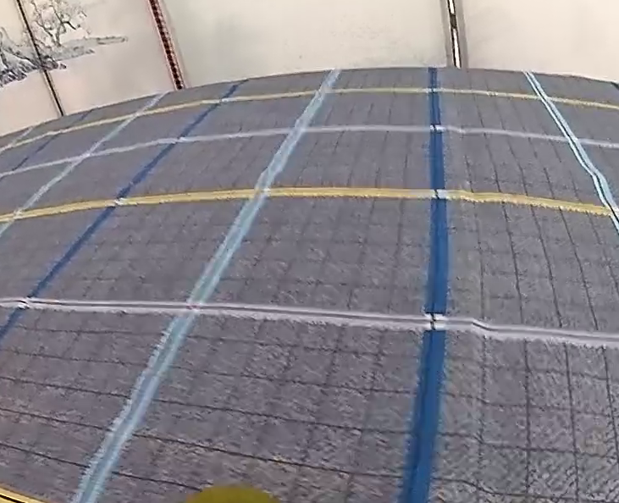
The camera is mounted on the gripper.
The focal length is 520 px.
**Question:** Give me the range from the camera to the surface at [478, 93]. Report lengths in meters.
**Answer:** approximately 0.45 m

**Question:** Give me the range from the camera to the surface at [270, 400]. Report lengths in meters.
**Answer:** approximately 0.18 m

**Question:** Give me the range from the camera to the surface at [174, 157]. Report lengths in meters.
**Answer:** approximately 0.40 m

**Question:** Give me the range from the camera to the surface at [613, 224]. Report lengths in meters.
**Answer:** approximately 0.25 m

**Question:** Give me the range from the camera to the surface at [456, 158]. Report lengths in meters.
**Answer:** approximately 0.33 m

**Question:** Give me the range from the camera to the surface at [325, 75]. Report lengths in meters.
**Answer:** approximately 0.55 m

